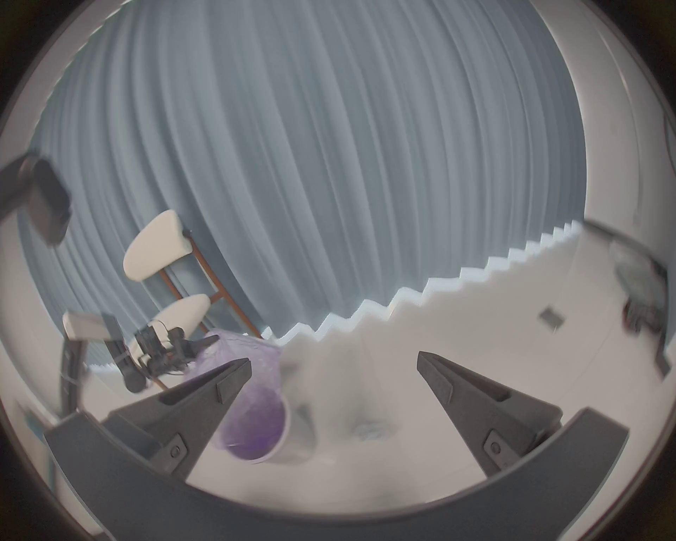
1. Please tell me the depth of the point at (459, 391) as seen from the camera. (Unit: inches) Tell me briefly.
The point at (459, 391) sits about 2.1 in away.
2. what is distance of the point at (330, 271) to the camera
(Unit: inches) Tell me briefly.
Maybe 29.7 in.
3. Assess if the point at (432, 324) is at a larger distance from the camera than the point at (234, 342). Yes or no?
Yes
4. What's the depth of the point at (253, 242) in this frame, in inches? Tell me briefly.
About 27.9 in.
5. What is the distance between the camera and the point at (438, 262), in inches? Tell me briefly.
The camera is 31.6 in from the point at (438, 262).
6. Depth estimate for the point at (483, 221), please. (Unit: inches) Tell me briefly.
Roughly 27.4 in from the viewpoint.
